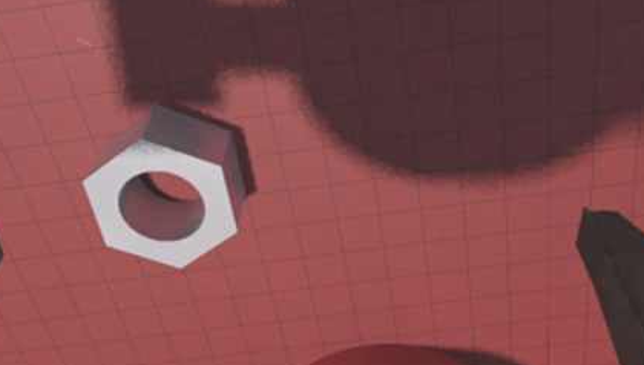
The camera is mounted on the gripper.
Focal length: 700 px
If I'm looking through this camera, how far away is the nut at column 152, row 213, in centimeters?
about 21.5 cm
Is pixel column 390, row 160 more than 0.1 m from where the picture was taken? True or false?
true
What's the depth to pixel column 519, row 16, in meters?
about 0.187 m
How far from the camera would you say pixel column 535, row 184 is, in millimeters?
about 216 mm
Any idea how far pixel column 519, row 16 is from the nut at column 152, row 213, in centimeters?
about 12.2 cm
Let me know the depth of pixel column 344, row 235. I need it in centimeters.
about 22.9 cm
